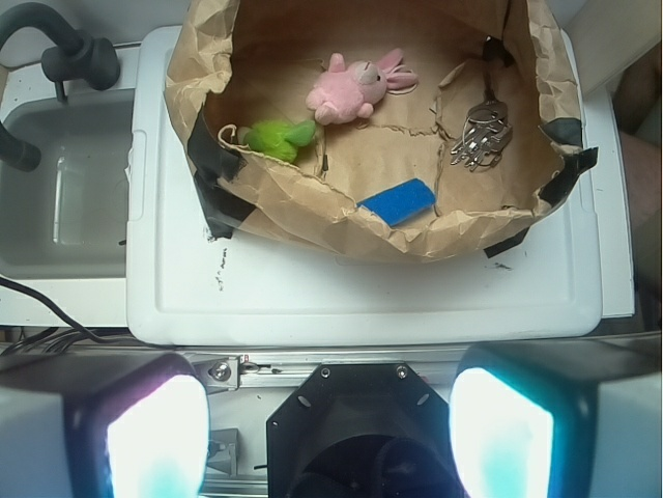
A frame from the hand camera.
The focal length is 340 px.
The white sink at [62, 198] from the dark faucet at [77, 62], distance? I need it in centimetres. 12.5 cm.
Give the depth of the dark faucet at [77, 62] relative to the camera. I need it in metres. 0.285 m.
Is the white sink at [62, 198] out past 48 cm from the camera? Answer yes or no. No.
